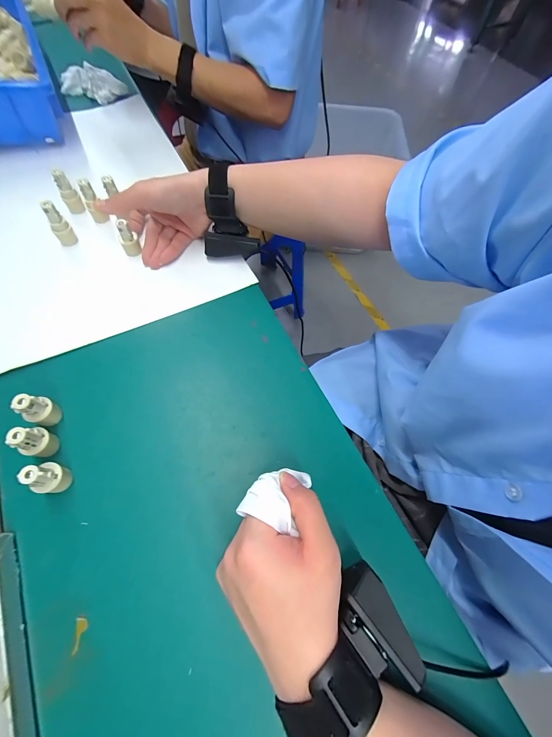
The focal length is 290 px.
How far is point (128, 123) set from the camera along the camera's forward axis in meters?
0.525

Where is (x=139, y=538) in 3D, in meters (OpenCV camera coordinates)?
(-0.120, 0.150, 0.254)

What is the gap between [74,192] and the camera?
1.268ft

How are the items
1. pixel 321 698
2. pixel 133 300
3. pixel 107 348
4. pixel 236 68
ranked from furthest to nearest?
1. pixel 236 68
2. pixel 133 300
3. pixel 107 348
4. pixel 321 698

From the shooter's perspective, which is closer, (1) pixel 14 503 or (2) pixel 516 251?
(2) pixel 516 251

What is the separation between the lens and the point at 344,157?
0.303 m

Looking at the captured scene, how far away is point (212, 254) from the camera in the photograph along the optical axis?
0.379 meters

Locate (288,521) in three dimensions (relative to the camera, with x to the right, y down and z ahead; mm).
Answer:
(9, 109, 205)

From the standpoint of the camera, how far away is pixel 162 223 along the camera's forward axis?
380 millimetres

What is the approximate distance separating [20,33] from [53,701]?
934 mm

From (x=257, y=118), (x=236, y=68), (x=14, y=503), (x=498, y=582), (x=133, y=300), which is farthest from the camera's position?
(x=257, y=118)

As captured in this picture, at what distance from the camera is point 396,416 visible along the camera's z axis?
0.341m

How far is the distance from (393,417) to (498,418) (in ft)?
0.482

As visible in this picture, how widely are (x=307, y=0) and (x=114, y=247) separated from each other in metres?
0.449

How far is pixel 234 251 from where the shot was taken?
380 millimetres

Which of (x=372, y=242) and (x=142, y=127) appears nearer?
(x=372, y=242)

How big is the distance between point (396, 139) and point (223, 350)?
5.033 ft

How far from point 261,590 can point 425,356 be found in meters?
0.331

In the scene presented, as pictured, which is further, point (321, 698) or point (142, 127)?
point (142, 127)

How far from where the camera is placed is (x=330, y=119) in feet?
3.899

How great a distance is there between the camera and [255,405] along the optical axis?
0.309m

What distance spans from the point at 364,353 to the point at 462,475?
8.78 inches

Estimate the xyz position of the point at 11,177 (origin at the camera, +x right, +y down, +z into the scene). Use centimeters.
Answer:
(-39.7, -28.6, 43.5)
